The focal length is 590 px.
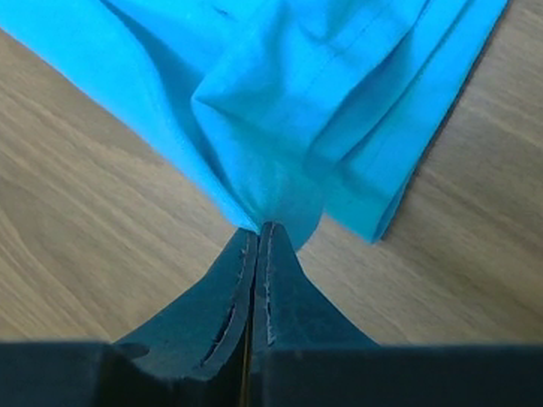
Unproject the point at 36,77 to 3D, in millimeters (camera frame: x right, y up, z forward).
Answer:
(-121, 65, 303)

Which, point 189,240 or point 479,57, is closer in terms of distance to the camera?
point 479,57

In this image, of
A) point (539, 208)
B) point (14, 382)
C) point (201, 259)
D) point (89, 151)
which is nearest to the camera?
point (14, 382)

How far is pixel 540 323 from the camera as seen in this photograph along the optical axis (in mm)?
193

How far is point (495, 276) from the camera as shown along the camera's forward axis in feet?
0.653

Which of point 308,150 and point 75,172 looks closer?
point 308,150

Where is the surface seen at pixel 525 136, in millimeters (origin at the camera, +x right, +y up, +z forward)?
(84, 22, 192)

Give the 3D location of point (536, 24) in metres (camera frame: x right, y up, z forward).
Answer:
(0.087, 0.059, 0.188)

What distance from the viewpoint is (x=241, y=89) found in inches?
8.19

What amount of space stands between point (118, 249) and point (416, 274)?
0.463 feet

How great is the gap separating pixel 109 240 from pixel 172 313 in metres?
0.201

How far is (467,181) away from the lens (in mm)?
202

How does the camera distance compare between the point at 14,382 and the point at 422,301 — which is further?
the point at 422,301

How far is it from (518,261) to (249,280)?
12.3 cm

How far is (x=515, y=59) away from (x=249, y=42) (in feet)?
0.296

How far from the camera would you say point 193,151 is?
21.6 centimetres

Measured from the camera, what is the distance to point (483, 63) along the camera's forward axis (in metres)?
0.196

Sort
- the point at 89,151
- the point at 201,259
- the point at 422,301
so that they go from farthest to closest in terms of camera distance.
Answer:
the point at 89,151, the point at 201,259, the point at 422,301

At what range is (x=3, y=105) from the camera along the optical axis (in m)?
0.316

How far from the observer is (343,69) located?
203 millimetres

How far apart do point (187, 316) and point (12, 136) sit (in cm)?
26.1

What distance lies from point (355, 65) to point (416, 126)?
31 mm

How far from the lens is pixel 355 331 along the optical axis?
8.4 centimetres
